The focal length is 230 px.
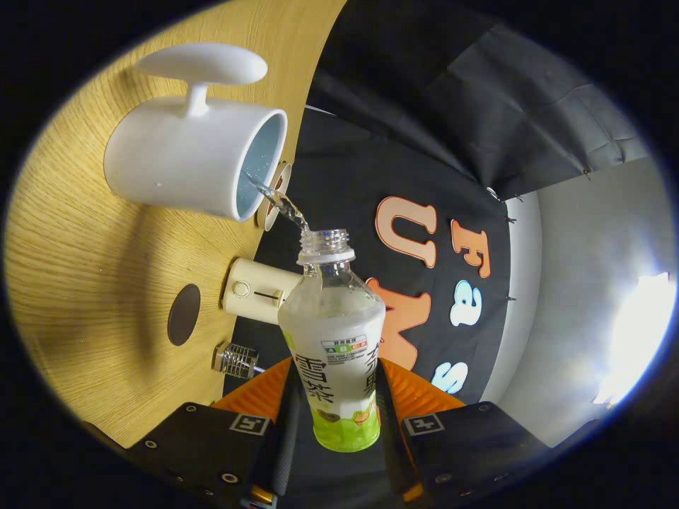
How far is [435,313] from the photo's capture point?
2.665 ft

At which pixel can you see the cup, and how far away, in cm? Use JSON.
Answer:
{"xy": [196, 158], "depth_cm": 5.7}

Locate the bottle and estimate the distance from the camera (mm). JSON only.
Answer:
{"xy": [334, 338], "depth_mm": 92}

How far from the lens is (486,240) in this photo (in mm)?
1048

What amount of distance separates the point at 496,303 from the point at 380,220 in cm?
84.6

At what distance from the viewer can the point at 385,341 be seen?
0.71m

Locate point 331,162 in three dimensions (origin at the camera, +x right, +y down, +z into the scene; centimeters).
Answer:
(-3.0, -39.1, 80.1)

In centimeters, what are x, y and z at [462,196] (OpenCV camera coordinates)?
(62.4, -34.6, 102.7)

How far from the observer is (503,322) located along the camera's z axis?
3.385 ft

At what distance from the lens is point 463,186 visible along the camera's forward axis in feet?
3.45

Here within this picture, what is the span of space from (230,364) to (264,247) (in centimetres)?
39.2

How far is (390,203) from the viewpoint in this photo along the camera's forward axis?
2.782ft

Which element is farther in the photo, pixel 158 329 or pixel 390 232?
pixel 390 232

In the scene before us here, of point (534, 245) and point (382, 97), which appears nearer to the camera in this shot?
point (382, 97)

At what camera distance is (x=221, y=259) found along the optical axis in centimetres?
33.5

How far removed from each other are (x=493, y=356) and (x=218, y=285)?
1.36 m

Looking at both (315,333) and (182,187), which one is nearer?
(182,187)

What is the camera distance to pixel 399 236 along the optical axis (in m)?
0.83

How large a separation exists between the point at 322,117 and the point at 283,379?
1025mm
